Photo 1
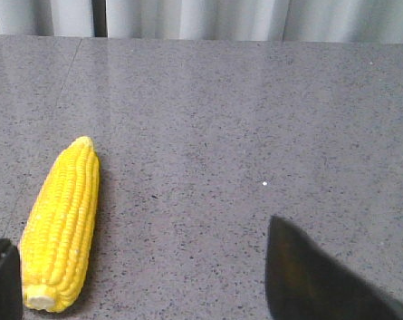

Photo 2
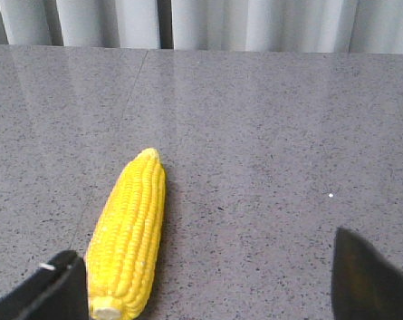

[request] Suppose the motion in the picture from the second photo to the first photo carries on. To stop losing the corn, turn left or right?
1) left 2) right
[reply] 1) left
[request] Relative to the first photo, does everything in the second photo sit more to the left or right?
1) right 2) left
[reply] 1) right
